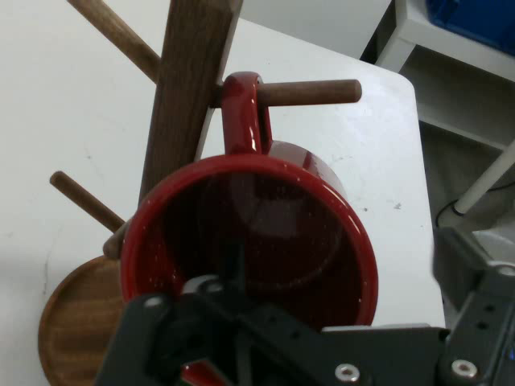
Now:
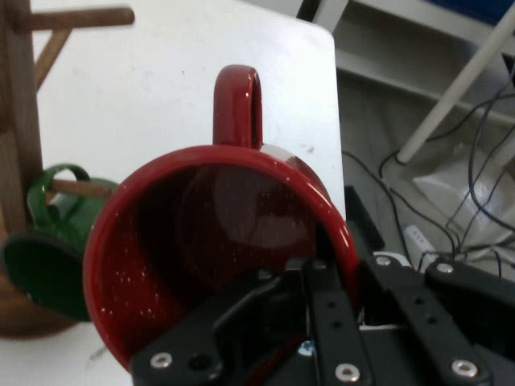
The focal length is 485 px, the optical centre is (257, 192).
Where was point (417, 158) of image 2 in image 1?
[475, 209]
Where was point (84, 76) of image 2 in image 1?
hidden
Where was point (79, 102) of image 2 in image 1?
hidden
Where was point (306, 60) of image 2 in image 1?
[388, 109]
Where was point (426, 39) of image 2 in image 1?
[489, 88]
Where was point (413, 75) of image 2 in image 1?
[476, 124]
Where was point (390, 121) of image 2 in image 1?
[447, 169]
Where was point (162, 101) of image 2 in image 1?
hidden
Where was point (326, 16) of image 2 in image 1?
[391, 61]
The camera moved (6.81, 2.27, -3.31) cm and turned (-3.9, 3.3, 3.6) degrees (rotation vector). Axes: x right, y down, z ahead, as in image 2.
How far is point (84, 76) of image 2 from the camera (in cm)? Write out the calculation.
In image 1: hidden, so can't triangulate
Depth ~ 60.8 cm
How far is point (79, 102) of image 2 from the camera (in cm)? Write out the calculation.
In image 1: hidden, so can't triangulate
Depth ~ 58.3 cm
